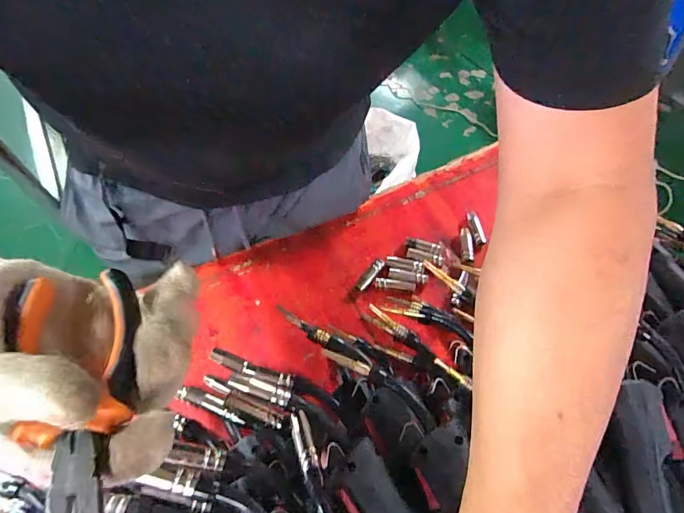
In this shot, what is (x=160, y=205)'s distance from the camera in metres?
0.51

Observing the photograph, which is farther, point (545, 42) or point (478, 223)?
point (478, 223)

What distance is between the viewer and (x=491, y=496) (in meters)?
0.22

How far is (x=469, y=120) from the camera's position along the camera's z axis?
173.8 centimetres

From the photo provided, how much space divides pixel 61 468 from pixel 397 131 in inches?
53.90

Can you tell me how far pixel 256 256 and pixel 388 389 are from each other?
11.30 inches

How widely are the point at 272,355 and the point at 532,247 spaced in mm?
355

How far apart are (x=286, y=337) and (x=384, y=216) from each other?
0.23m

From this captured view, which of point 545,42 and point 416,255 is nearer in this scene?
point 545,42

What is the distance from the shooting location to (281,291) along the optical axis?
563mm

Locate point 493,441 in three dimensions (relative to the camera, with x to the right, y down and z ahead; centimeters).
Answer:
(8.4, 10.3, 22.6)

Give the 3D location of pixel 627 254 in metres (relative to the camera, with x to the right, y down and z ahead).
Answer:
(0.156, -0.001, 0.221)

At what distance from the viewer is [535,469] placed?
0.693ft

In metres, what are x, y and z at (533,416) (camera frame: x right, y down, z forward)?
(0.103, 0.086, 0.217)

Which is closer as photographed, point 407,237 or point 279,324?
point 279,324

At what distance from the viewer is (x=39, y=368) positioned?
0.18m

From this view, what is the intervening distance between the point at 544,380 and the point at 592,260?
0.07 m

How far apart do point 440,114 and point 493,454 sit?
173.7 cm

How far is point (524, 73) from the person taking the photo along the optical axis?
0.25 meters

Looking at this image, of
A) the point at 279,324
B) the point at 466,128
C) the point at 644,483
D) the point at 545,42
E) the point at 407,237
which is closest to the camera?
the point at 545,42

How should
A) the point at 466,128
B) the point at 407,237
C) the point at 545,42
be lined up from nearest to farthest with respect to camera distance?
the point at 545,42 < the point at 407,237 < the point at 466,128

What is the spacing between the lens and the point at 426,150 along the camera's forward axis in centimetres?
178.0

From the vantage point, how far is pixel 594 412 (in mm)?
212
